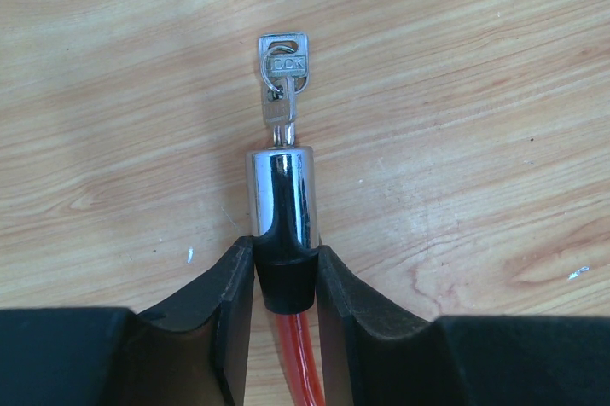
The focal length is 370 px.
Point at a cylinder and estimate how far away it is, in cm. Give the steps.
Pixel: (280, 166)
Edge pixels: (278, 147), (291, 313)
Size in pixels = √((291 - 278)² + (313 - 147)²) = 167 px
True size ≈ 5.9 cm
Depth = focal length · true size / size in pixels = 370 · 5.9 / 167 = 13.1 cm
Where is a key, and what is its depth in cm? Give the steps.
Pixel: (277, 103)
Edge pixels: (263, 112), (295, 111)
Size in pixels = √((295 - 263)² + (112 - 111)²) = 32 px
True size ≈ 1.2 cm
Depth = focal length · true size / size in pixels = 370 · 1.2 / 32 = 13.9 cm
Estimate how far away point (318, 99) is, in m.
0.14
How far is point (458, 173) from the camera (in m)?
0.15
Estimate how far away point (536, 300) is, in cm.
15.9
